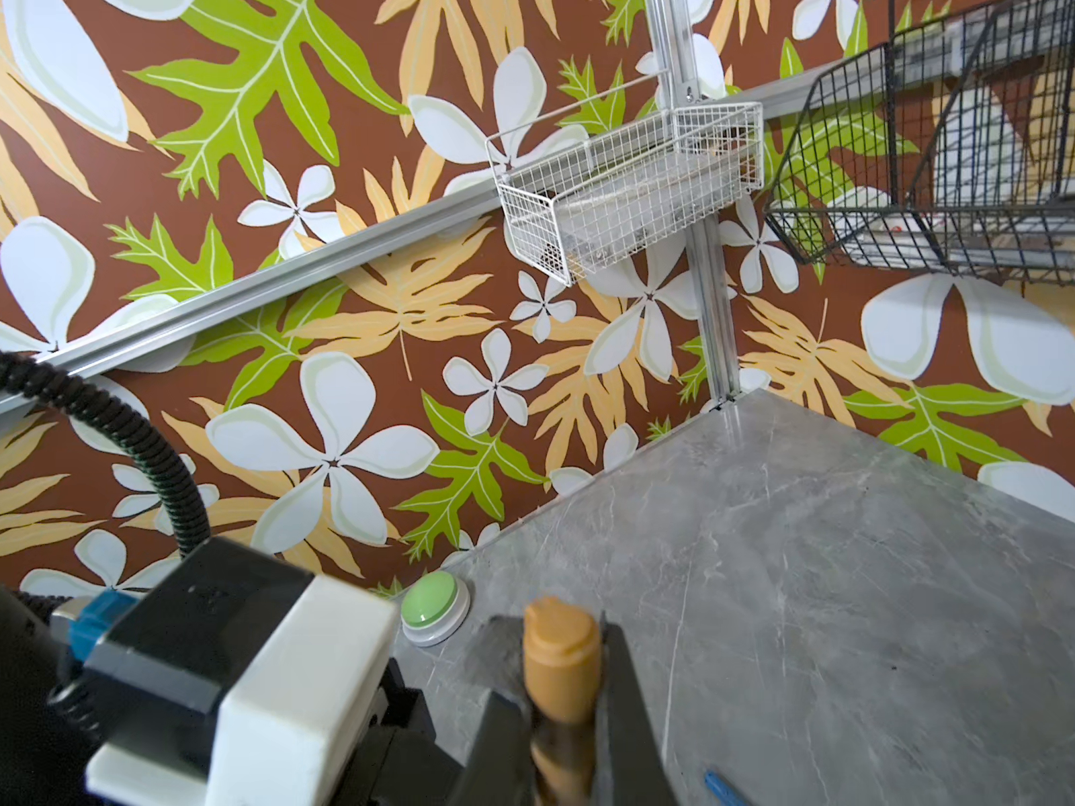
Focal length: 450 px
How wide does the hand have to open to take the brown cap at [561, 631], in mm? I'd say 13 mm.
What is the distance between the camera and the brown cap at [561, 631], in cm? It's about 7.6 cm away.
